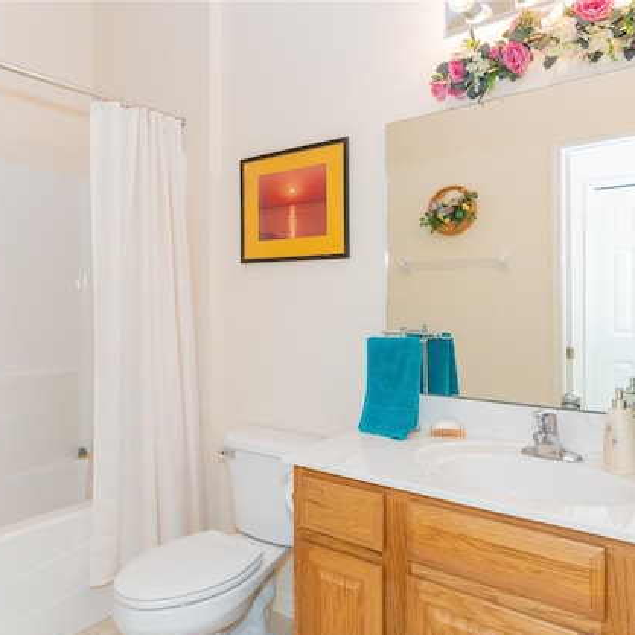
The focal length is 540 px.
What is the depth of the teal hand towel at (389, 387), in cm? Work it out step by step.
Endpoints: (396, 335), (386, 437)
Actual size: about 31.0 cm
Size in the image = sqrt((396 - 386)^2 + (437 - 335)^2) = 102 px
Distance from the camera = focal length * actual size / size in the image = 540 * 31.0 / 102 = 164.1 cm
